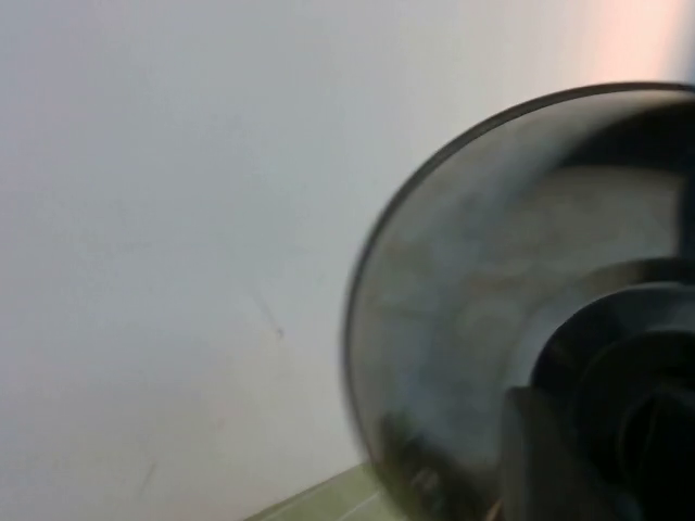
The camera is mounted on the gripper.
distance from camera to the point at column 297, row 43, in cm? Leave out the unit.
39.0
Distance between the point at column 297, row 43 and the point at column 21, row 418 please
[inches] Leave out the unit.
10.5
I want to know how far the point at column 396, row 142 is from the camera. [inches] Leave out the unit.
18.2
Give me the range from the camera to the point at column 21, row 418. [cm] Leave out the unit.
37.4
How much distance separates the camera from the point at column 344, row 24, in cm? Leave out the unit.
39.9
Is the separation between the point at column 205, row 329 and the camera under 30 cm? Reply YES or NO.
NO.
